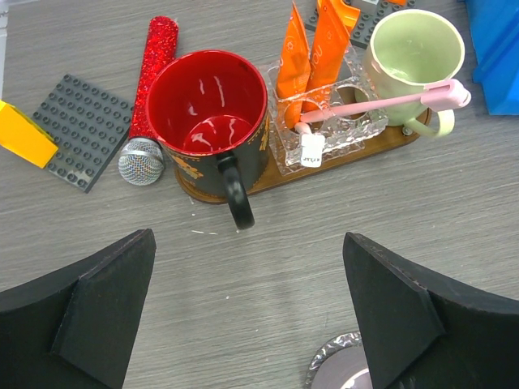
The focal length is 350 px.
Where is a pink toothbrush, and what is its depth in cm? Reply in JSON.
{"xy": [446, 95], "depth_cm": 24.7}
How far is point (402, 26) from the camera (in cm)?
35.2
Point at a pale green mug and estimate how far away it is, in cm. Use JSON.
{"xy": [414, 53], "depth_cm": 37.8}
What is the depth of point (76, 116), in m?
0.449
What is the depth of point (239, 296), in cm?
37.6
